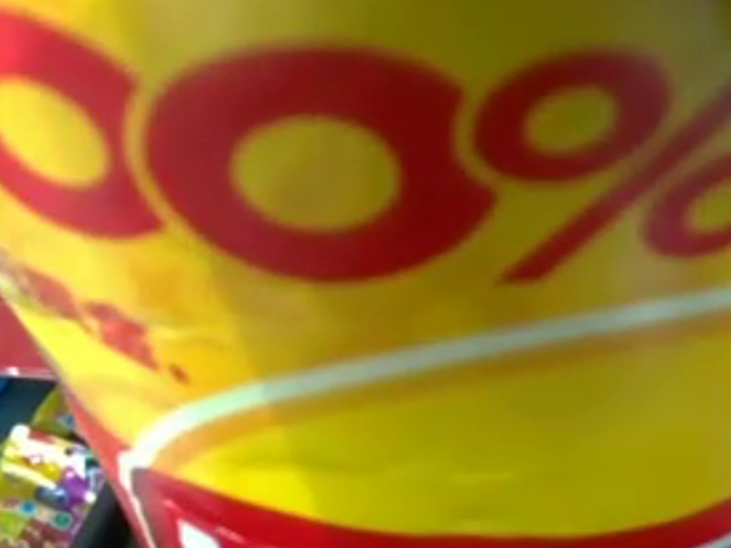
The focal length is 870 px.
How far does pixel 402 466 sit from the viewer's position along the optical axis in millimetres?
48

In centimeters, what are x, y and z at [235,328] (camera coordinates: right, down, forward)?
(-0.7, 0.3, 4.4)

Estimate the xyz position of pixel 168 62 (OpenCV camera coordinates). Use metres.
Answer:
(-0.008, -0.008, 0.036)

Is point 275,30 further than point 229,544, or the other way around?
point 229,544

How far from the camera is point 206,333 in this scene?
44 millimetres

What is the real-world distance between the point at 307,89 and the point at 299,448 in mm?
21

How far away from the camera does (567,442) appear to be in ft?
0.15

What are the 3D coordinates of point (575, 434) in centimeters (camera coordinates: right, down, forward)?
(1.1, 0.9, 4.7)

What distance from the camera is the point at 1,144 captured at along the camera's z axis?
40 mm

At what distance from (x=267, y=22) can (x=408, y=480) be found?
0.087ft

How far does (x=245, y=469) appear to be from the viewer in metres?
0.05

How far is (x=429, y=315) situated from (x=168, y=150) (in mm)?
14

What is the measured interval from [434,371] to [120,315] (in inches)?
0.65

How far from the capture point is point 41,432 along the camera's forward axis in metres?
0.77

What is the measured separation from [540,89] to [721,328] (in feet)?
0.06

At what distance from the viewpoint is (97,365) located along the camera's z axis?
0.161ft

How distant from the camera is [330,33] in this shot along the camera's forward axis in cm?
3.5

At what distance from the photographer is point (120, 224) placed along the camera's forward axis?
0.135ft
